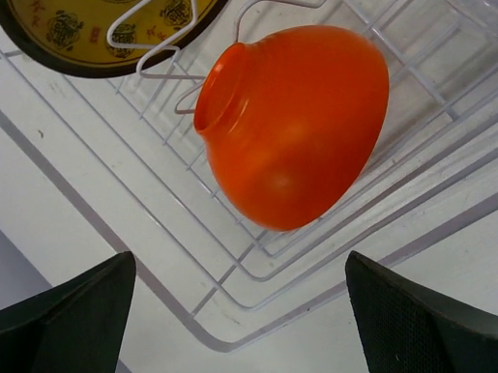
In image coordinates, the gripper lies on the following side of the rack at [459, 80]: left.
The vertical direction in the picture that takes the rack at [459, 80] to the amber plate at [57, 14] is up.
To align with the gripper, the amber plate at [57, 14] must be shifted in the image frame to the right.
